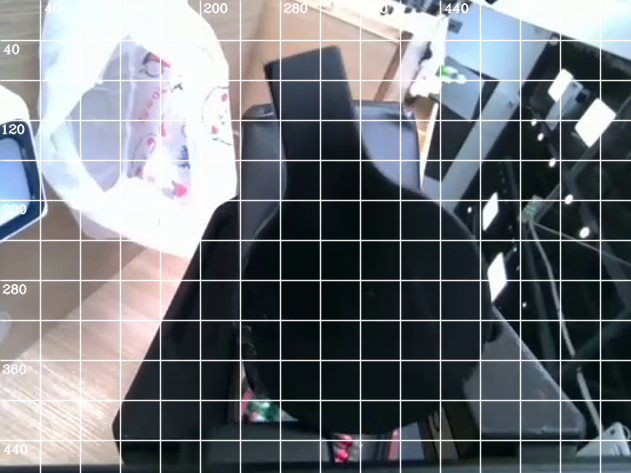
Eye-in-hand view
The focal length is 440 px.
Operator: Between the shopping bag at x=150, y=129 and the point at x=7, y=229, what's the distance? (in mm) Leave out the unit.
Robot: 264
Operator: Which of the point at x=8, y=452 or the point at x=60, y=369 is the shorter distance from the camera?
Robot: point at x=8, y=452
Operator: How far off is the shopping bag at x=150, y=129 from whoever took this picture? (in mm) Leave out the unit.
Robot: 552
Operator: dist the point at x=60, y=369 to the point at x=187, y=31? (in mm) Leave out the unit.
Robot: 433
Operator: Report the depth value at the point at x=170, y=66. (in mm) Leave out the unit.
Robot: 470
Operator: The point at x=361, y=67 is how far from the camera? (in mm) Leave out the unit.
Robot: 801
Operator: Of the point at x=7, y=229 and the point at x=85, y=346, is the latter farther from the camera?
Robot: Yes.
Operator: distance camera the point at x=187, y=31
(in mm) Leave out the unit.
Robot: 398
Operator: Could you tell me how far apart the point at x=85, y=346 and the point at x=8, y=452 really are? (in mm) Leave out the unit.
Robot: 154
